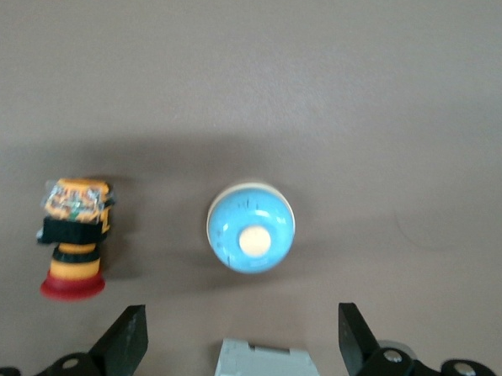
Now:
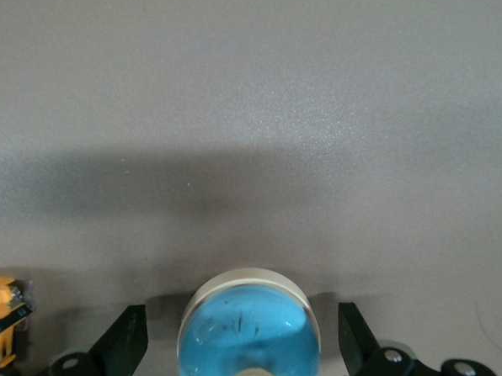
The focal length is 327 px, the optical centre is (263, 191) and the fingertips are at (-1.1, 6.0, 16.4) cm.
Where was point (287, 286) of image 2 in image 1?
[275, 191]
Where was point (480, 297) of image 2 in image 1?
[399, 204]
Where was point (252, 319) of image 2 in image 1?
[254, 202]
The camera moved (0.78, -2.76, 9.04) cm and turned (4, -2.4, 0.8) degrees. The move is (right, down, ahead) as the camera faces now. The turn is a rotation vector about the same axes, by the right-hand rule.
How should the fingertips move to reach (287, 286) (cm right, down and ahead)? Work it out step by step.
In image 1: (275, 191)
Lens distortion: small
Corrected for the turn = (275, 191) rotated by (-4, 2.4, -0.8) degrees = (289, 214)
Disparity in y = 214 - 286 = -72 px
Pixels from centre = 214 - 191 = 23 px
Depth = (focal length * move down - pixels from centre * move ahead) / disparity = (327 * (-2.76) - 23 * 9.04) / (-72) = (-902.52 - 207.92) / (-72) = -1110.44 / (-72) = 15.4 cm
Right of the camera = (x - centre x) * depth / focal length = (287 - 263) * 15.4 / 327 = 1.1 cm
Down from the camera = (y - centre y) * depth / focal length = (286 - 191) * 15.4 / 327 = 4.5 cm
Offset = (right, down, depth) - fingertips = (1.1, 4.5, 15.4) - (-1.1, 6.0, 16.4) = (2.2, -1.5, -1.0) cm
Between the fingers? maybe
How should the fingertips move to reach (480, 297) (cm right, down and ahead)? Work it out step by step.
In image 1: (399, 204)
Lens distortion: small
Corrected for the turn = (399, 204) rotated by (-4, 2.4, -0.8) degrees = (416, 225)
Disparity in y = 225 - 297 = -72 px
Pixels from centre = 225 - 191 = 34 px
Depth = (focal length * move down - pixels from centre * move ahead) / disparity = (327 * (-2.76) - 34 * 9.04) / (-72) = (-902.52 - 307.36) / (-72) = -1209.88 / (-72) = 16.8 cm
Right of the camera ≈ 11.3 cm
Down from the camera ≈ 5.5 cm
Offset = (right, down, depth) - fingertips = (11.3, 5.5, 16.8) - (-1.1, 6.0, 16.4) = (12.4, -0.5, 0.4) cm
Between the fingers? no
